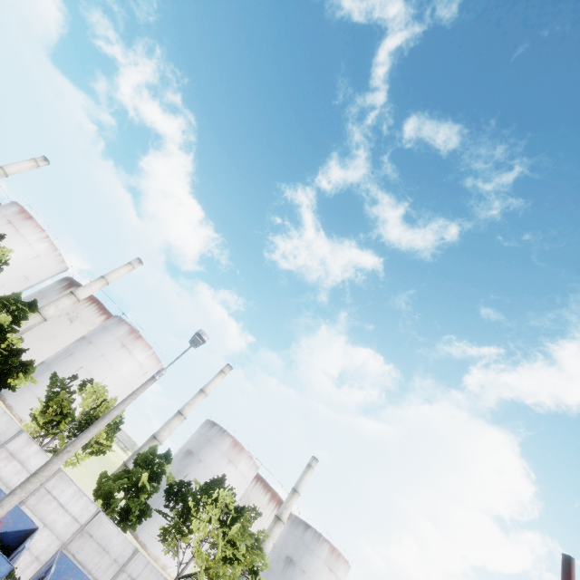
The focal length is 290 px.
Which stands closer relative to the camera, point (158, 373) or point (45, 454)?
point (158, 373)

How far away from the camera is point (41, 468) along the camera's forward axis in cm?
852

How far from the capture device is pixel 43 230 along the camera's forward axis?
45.9m

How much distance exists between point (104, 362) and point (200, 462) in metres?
21.4

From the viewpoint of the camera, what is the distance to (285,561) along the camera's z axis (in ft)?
160

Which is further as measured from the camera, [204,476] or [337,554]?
[337,554]

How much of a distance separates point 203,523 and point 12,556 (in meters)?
13.5

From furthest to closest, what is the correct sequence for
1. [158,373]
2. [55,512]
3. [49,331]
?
1. [49,331]
2. [55,512]
3. [158,373]

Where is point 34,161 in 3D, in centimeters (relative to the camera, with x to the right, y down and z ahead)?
(-4354, -2189, 4950)

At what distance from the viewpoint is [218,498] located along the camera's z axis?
2078 centimetres

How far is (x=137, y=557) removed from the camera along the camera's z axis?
52.1 feet

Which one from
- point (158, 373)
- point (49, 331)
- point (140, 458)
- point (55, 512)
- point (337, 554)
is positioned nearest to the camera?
point (158, 373)

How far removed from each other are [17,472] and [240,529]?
14474mm

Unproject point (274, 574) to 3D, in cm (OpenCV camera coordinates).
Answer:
(-262, 4687, 4784)

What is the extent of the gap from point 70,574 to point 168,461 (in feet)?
31.2

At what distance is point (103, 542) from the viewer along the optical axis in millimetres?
15477

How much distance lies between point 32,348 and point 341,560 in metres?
79.3

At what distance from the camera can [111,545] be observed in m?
15.6

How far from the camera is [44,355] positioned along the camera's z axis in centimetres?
6938

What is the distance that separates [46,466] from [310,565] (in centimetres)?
5708

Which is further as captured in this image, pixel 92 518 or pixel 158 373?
pixel 92 518

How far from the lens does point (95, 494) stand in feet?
65.6

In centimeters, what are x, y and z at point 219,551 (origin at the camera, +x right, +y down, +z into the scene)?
(-458, 1705, 1891)
